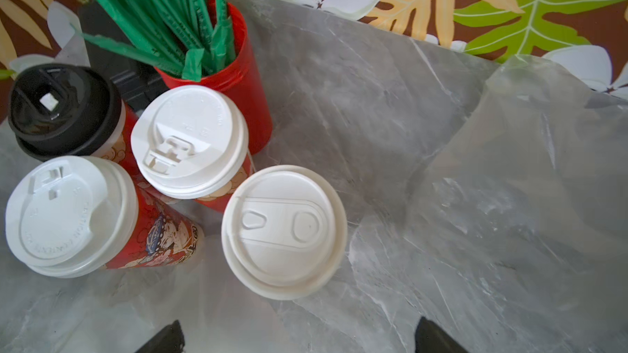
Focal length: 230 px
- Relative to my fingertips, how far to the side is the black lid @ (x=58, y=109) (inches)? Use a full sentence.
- The left-right offset of the black lid @ (x=58, y=109) with respect to the end effector is 7.6 in to the left.
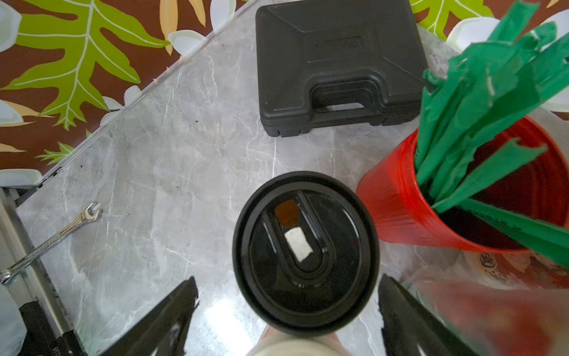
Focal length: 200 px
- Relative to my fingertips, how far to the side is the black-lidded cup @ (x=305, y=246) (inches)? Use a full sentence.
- The left-right offset of the black-lidded cup @ (x=305, y=246) with respect to the end effector is 0.5 in to the right.
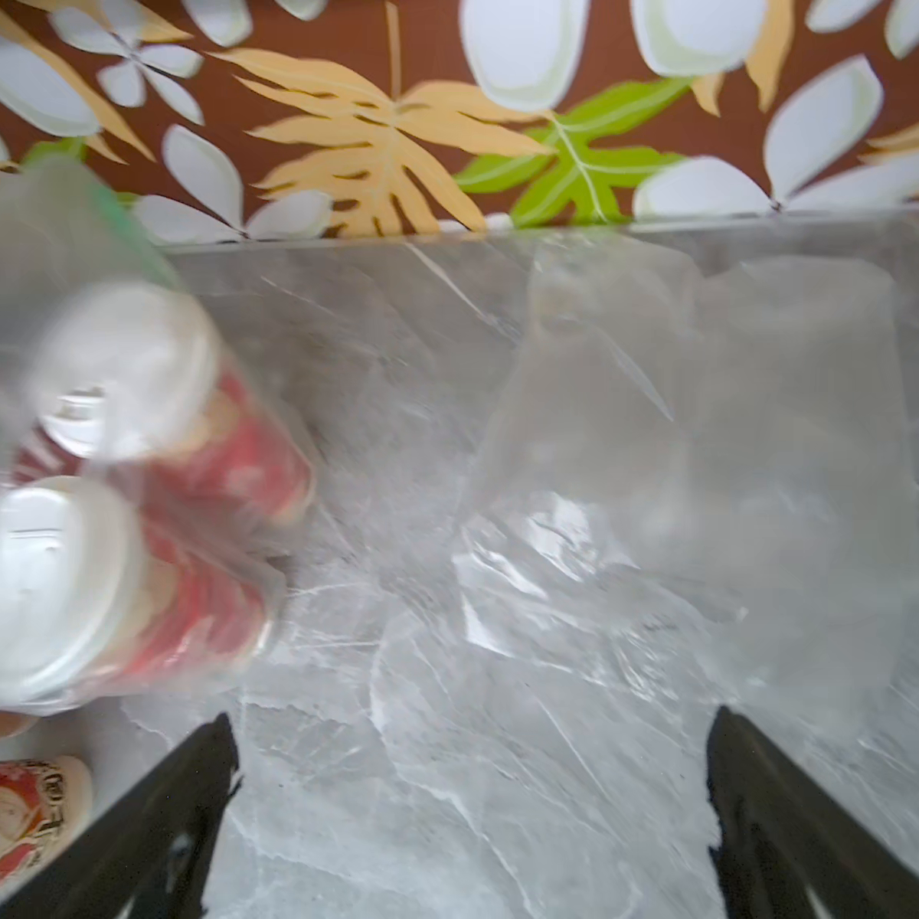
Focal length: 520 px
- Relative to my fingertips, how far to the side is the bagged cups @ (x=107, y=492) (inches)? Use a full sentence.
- The left-right offset of the bagged cups @ (x=107, y=492) with respect to the end effector is 6.4 in to the left.
